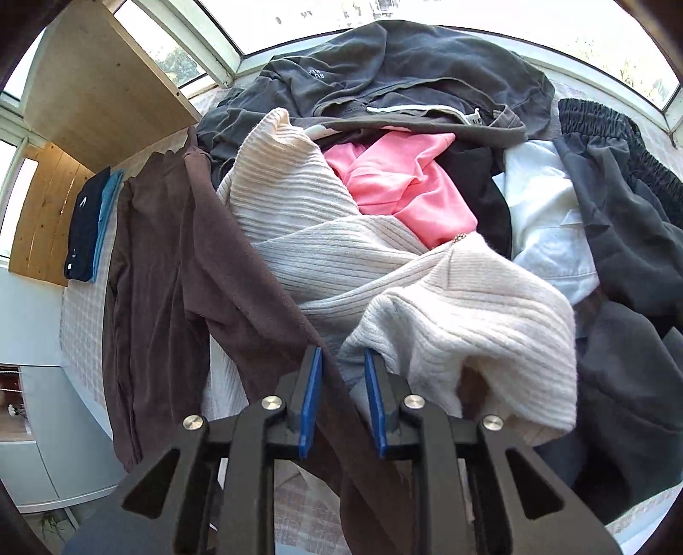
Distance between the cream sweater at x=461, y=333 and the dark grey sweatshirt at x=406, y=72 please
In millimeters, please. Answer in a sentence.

A straight line from the cream sweater at x=461, y=333 to the dark grey sweatshirt at x=406, y=72 would be 278 millimeters long.

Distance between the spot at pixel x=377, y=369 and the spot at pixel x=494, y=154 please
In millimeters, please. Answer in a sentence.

A straight line from the spot at pixel x=377, y=369 to the spot at pixel x=494, y=154 would be 179 millimeters long.

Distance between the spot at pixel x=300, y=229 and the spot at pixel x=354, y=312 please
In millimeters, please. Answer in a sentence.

A straight line from the spot at pixel x=300, y=229 to the spot at pixel x=354, y=312 would be 58 millimeters long.

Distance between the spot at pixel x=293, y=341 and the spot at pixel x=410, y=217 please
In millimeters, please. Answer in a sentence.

A straight line from the spot at pixel x=293, y=341 to the spot at pixel x=410, y=217 would be 90 millimeters long.

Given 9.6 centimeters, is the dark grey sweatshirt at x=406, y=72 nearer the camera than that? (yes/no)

No.

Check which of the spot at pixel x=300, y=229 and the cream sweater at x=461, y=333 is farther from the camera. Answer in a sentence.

Of the spot at pixel x=300, y=229 and the cream sweater at x=461, y=333, the one farther from the camera is the spot at pixel x=300, y=229.

